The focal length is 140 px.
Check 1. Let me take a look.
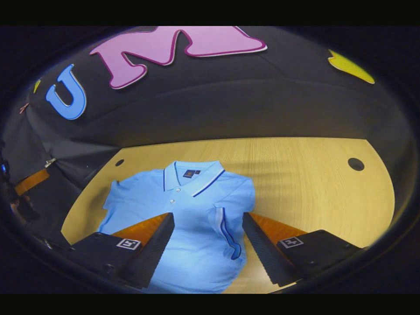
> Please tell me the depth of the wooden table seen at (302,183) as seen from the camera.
It's roughly 0.260 metres from the lens.
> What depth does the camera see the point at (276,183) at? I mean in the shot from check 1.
Roughly 0.284 metres.
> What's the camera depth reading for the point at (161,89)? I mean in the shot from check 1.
I'd say 0.307 metres.
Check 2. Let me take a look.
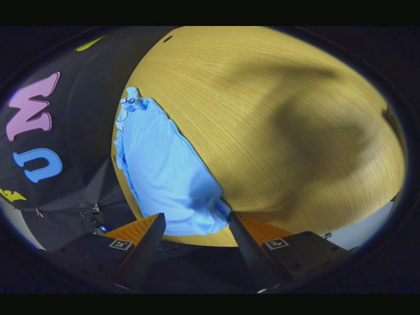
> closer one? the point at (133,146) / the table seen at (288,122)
I'd say the table seen at (288,122).
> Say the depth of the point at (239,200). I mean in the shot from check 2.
About 0.160 metres.
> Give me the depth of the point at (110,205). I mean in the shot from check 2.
The point at (110,205) sits about 0.795 metres away.
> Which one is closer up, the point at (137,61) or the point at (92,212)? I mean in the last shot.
The point at (137,61) is nearer.
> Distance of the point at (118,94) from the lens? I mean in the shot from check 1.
The depth is 0.310 metres.
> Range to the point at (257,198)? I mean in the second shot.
The camera is 0.142 metres from the point at (257,198).
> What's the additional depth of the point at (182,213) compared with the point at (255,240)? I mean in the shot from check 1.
By about 0.178 metres.
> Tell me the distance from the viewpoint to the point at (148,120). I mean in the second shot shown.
0.292 metres.
